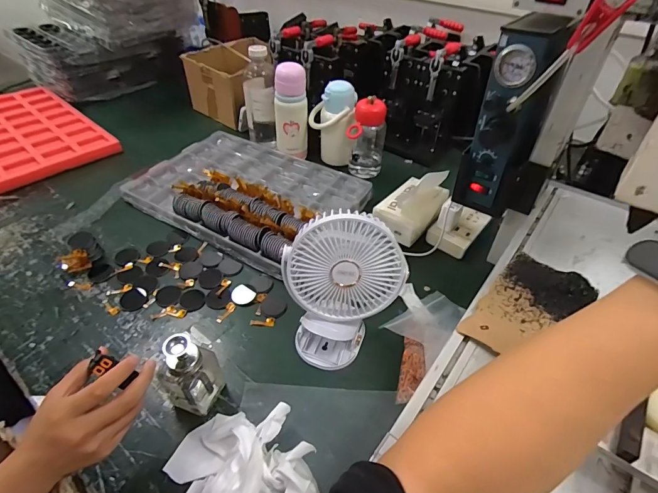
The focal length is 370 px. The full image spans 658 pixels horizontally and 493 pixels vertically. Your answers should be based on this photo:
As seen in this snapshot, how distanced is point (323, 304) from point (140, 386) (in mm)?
234

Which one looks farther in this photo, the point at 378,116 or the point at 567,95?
the point at 378,116

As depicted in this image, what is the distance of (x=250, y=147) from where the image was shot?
2.989 ft

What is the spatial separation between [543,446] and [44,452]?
0.410m

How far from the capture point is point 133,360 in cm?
37.7

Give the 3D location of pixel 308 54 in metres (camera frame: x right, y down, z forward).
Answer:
(-0.047, -0.444, 0.862)

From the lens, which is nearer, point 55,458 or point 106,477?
point 55,458

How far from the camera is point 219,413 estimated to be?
0.476 metres

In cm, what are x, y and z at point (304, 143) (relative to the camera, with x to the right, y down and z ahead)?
(-6.0, -25.4, 92.3)

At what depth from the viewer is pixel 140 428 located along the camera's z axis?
46.5 cm

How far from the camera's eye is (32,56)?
1.064 metres

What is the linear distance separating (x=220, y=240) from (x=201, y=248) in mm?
44

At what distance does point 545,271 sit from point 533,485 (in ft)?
0.943

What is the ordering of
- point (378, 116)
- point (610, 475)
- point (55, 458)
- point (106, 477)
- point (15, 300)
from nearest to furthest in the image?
point (610, 475)
point (55, 458)
point (106, 477)
point (15, 300)
point (378, 116)

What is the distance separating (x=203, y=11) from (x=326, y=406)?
1.219 m

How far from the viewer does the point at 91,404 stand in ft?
1.110

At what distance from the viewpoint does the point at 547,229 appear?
52.6cm

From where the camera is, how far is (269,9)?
141.7cm

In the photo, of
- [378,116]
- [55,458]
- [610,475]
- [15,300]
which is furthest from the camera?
[378,116]

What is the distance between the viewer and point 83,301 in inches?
24.04

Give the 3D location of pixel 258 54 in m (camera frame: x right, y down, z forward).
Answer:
(-0.156, -0.426, 0.829)

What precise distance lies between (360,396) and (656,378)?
35.6cm

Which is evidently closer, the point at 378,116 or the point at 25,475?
the point at 25,475
